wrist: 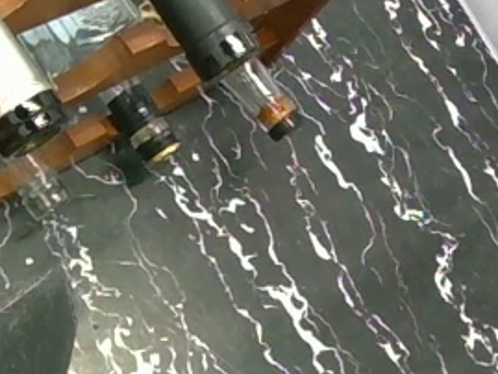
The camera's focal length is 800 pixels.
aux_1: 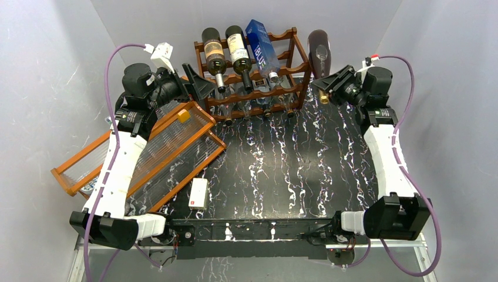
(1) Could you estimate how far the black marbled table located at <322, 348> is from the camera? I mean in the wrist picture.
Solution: Around 60.3 centimeters
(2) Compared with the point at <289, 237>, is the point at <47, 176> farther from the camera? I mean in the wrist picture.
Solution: No
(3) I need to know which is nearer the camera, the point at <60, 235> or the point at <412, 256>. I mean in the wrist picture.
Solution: The point at <60, 235>
